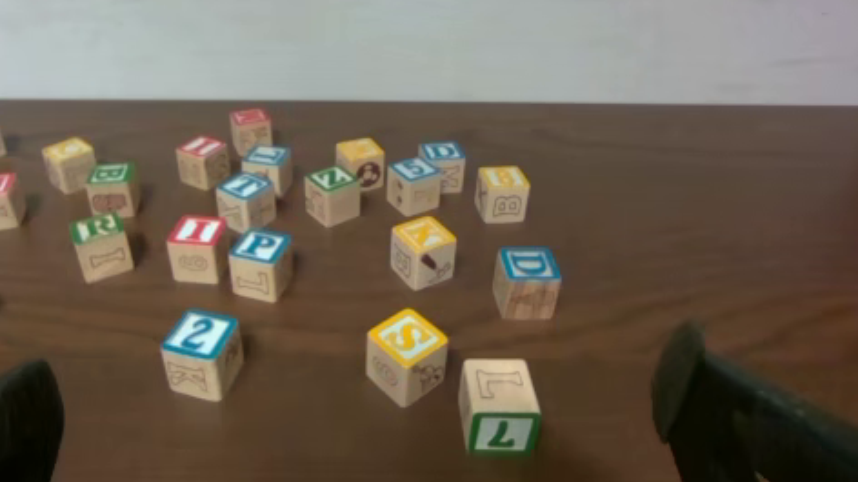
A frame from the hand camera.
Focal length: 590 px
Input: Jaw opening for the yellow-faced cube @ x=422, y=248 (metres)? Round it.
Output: 0.04
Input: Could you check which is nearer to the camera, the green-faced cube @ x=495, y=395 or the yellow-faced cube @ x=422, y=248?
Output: green-faced cube
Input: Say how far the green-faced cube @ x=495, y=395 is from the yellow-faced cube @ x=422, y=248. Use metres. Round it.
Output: 0.11
